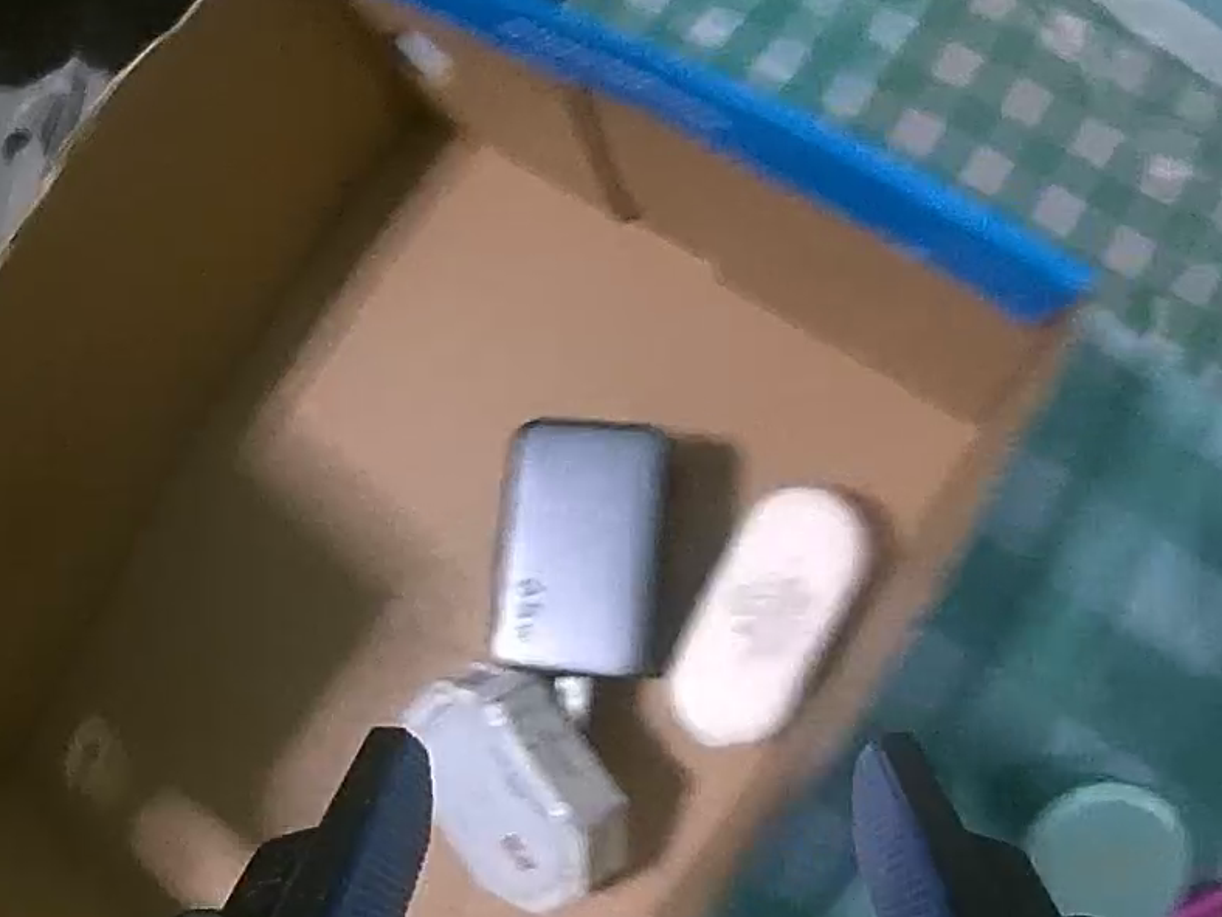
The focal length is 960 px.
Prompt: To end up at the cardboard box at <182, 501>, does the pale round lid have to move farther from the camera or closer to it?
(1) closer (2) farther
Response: 2

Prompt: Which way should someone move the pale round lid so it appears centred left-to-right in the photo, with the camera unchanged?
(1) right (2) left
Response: 2

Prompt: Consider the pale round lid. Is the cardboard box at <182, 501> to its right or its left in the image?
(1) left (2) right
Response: 1

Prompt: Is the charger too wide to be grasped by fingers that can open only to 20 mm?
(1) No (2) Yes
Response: 2

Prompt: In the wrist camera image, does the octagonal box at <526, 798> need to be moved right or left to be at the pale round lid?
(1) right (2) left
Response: 1

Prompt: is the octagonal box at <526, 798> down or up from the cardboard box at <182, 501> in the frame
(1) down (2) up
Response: 1

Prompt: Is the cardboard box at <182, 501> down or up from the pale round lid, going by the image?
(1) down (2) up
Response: 2

